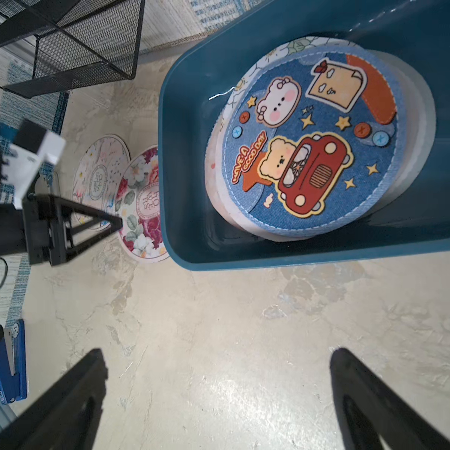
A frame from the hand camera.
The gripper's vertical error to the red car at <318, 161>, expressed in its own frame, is 3 cm up.
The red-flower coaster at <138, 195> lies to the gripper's left.
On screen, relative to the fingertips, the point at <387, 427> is lower.
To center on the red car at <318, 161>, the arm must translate right.
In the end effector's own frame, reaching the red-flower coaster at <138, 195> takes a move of 14 cm left, 7 cm down and 34 cm forward.
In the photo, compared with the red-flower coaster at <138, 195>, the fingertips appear lower.
